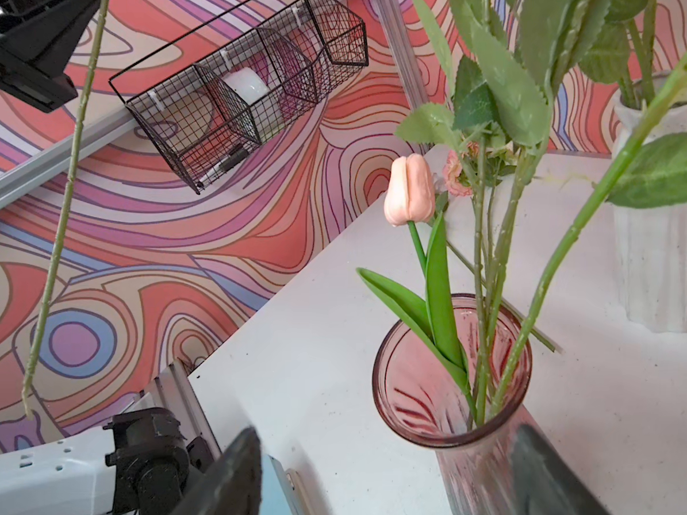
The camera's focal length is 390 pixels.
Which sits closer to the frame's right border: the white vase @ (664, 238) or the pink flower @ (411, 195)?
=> The white vase
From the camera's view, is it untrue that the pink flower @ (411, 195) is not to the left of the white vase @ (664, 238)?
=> Yes
